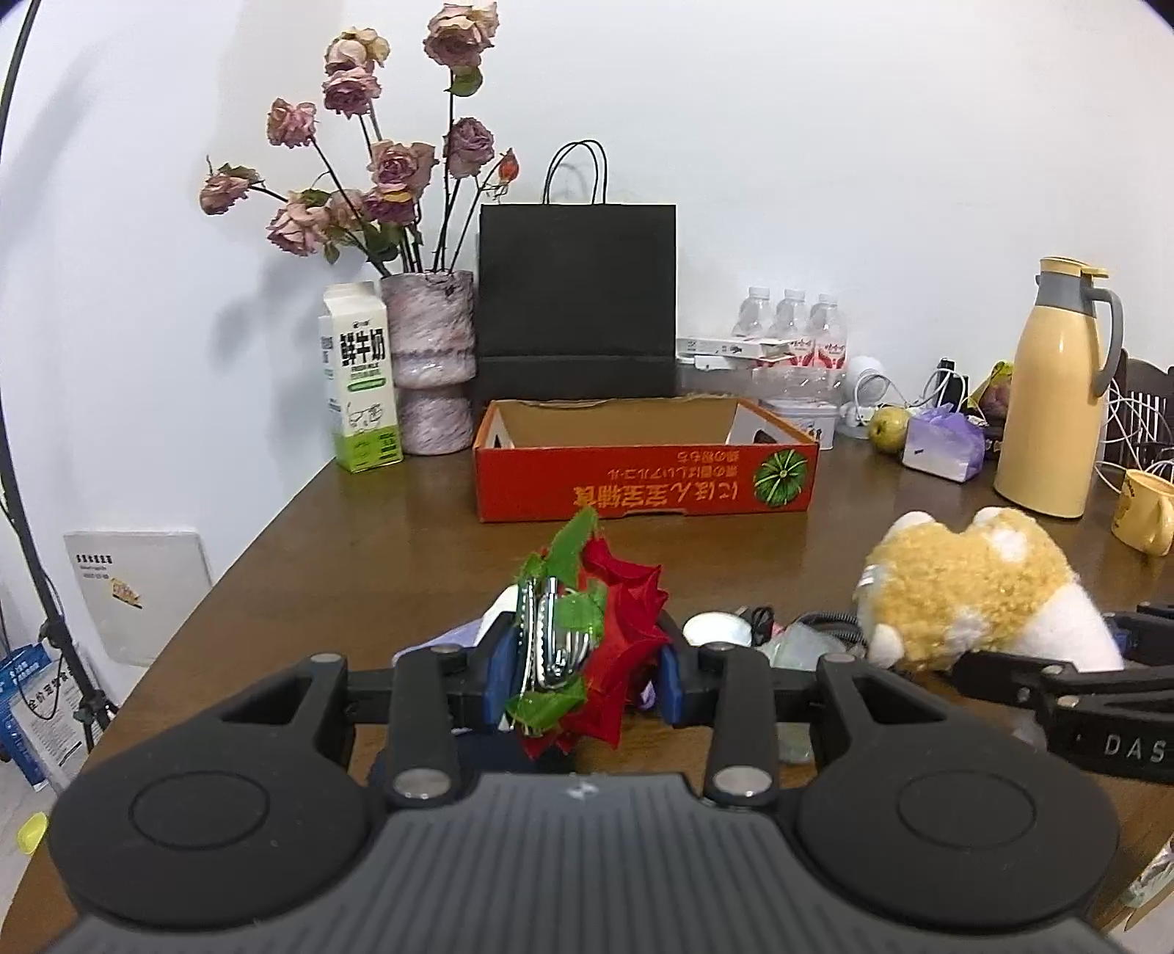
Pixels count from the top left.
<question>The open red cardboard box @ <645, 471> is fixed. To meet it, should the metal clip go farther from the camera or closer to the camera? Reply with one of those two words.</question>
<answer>farther</answer>
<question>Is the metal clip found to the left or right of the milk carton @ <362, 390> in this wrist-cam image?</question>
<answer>right</answer>
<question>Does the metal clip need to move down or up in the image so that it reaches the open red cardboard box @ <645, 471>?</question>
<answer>up</answer>
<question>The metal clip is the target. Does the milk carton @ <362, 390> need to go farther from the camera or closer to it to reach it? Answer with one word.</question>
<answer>closer</answer>
